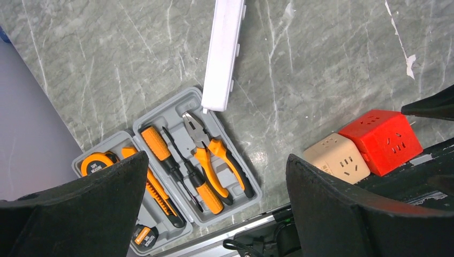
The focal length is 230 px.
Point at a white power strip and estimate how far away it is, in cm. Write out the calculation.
Position in the image: (226, 36)
Opposite edges: (208, 54), (235, 58)
Size in pixels = sqrt((235 - 208)**2 + (58 - 54)**2) = 27 px
Physical size ~ 3.0 cm
Depth = focal length * physical size / size in pixels = 230 * 3.0 / 27 = 25.6 cm
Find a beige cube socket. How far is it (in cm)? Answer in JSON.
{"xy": [333, 155], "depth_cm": 29.1}
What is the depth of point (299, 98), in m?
0.34
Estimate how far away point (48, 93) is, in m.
0.37
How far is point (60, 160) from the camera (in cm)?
38.4
